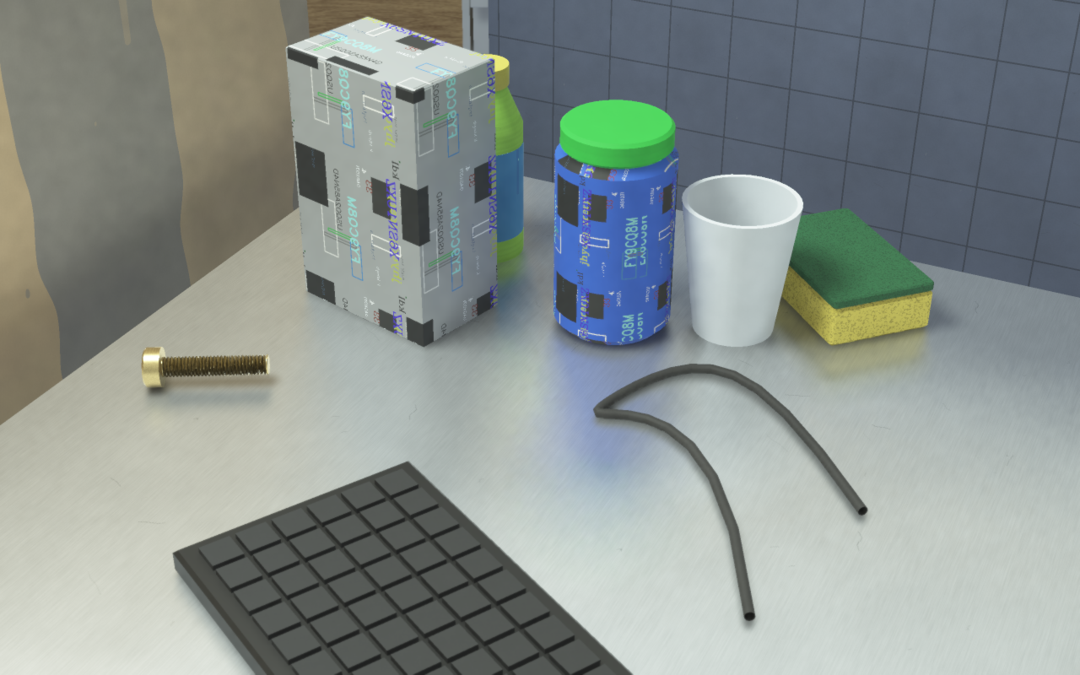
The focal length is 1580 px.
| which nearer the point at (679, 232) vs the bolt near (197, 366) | bolt near (197, 366) |
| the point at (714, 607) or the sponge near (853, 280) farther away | sponge near (853, 280) |
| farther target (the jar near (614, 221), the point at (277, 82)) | point at (277, 82) |
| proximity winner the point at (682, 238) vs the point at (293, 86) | point at (293, 86) |
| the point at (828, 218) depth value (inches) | 39 |
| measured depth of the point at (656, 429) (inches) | 34 |
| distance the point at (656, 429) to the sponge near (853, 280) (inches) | 7 |
